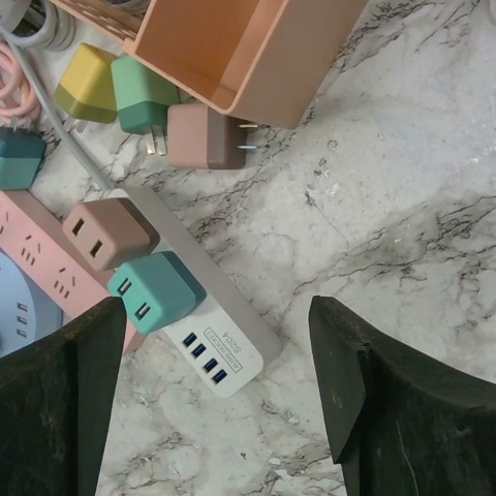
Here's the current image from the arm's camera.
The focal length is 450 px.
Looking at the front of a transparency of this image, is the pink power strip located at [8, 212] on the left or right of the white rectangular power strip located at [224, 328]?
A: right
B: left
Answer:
B: left
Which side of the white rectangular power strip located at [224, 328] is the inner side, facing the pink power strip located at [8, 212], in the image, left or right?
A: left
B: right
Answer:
A: left
